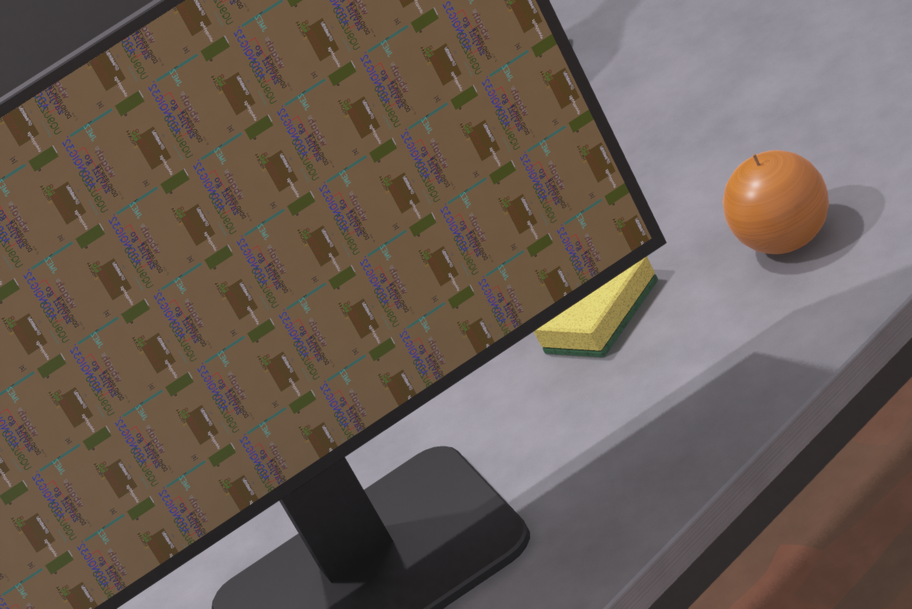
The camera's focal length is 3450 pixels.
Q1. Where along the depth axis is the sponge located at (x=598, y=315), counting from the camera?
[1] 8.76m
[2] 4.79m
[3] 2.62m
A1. 3

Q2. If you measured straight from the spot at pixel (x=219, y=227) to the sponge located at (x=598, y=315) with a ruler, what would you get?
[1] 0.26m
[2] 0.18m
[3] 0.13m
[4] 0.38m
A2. 4

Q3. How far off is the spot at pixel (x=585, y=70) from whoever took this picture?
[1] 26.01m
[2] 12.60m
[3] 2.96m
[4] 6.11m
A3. 3

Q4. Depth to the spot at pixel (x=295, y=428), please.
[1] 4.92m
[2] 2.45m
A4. 2

